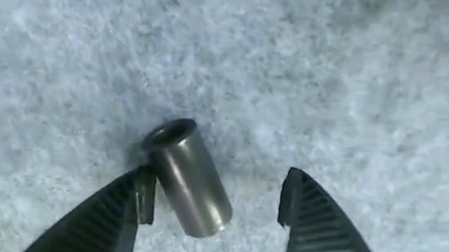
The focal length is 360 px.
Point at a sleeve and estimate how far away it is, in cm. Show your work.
Pixel: (183, 165)
Edges: (164, 124), (213, 234)
Size in pixels = √((213 − 164)² + (234 − 124)²) = 120 px
Actual size ≈ 4.0 cm
Distance = focal length × actual size / size in pixels = 360 × 4.0 / 120 = 12.0 cm
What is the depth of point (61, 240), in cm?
8.3
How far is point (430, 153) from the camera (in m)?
0.14
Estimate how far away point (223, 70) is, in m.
0.12
